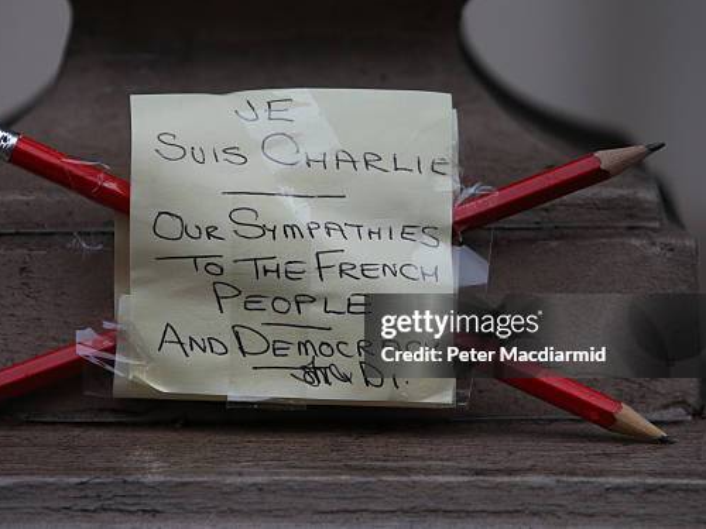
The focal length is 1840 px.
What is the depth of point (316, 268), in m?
0.441
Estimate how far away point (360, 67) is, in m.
0.506
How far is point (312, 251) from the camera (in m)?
0.441
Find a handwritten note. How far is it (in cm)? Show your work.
Position in the image: (283, 239)
Opposite edges: (116, 385), (449, 103)
Apparent size = sqrt((449 - 116)^2 + (385 - 103)^2) = 436 px
True size: about 10.5 cm
Depth = focal length * true size / apparent size = 1840 * 10.5 / 436 = 44.3 cm
